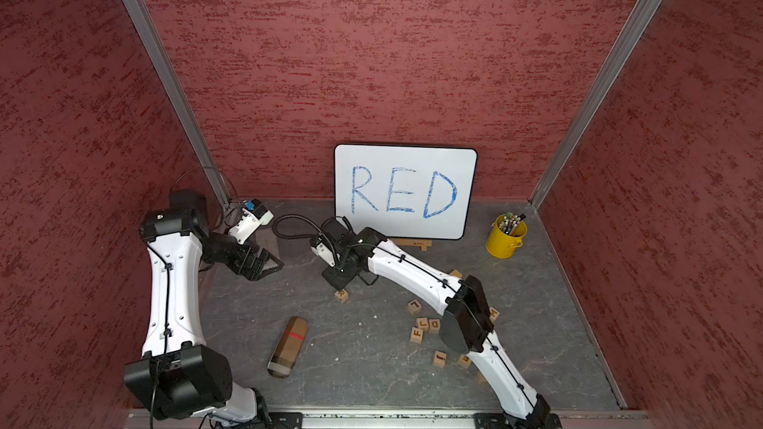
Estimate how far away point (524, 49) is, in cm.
84.5
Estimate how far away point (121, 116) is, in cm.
74.0
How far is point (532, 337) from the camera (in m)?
0.905
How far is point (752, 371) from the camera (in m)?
0.569
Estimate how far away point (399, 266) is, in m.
0.619
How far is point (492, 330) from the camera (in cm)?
61.6
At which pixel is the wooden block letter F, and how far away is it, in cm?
(417, 335), 87.7 cm
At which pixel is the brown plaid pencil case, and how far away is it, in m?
(288, 348), 0.854 m
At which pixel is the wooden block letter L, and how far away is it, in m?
(414, 307), 0.928 m
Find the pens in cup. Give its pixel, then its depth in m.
(509, 222), 0.944 m
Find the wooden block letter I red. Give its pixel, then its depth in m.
(440, 358), 0.840 m
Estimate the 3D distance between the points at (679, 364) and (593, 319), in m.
0.272
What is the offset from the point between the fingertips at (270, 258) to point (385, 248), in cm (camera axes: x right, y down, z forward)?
25.6, -2.9, -9.8
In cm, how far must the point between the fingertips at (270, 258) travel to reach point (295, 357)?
28.7
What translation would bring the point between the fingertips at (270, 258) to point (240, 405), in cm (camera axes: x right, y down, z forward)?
-1.4, 25.7, -14.5
